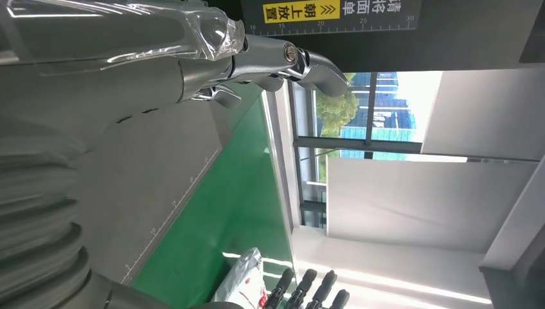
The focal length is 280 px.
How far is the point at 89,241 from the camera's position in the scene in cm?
26.6
